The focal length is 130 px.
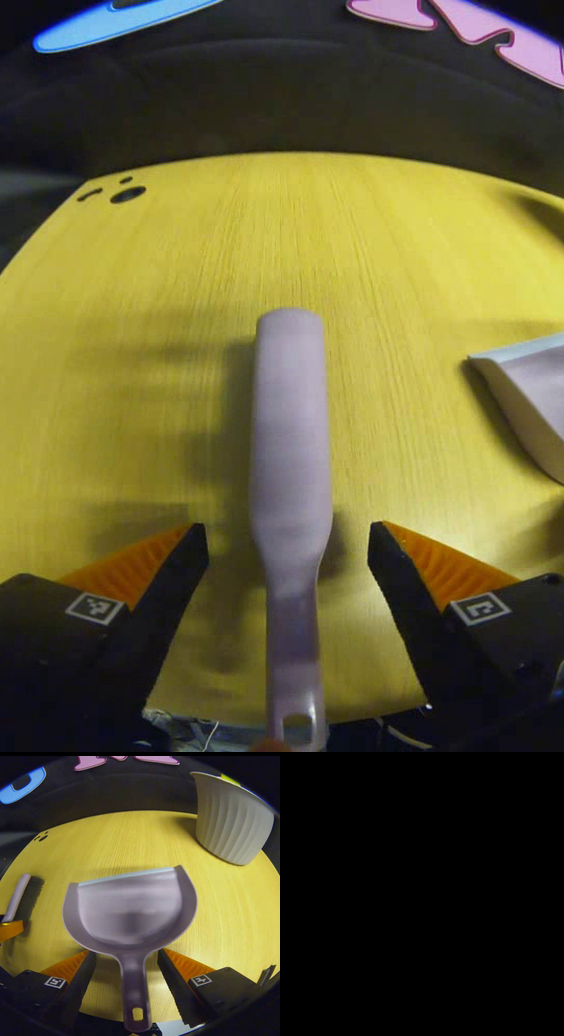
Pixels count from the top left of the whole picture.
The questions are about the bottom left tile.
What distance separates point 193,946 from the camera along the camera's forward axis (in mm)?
166

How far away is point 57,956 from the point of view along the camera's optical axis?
16.2 centimetres

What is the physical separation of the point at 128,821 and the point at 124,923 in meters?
0.39

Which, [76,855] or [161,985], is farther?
[76,855]

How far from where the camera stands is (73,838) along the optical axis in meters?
0.34

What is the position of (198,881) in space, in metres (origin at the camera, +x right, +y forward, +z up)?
(0.115, 0.224, 0.032)

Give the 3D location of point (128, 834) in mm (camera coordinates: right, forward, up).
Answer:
(-27, 313, 197)

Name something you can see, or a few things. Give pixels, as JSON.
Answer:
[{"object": "lilac dustpan", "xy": [130, 911]}, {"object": "broom", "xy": [17, 898]}, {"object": "white ribbed garbage bin", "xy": [227, 822]}]

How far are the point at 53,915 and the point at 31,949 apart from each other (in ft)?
0.36

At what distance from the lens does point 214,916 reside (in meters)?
0.19

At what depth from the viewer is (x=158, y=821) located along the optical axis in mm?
350

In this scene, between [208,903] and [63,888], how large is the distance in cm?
29.6

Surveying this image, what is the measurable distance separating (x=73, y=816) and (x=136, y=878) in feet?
1.76

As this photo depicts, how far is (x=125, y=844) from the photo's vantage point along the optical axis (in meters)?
0.29

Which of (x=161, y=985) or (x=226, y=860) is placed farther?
(x=226, y=860)

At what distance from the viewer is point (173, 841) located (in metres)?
0.29

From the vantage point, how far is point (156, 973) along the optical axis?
14.8 centimetres

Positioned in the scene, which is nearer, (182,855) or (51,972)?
(51,972)
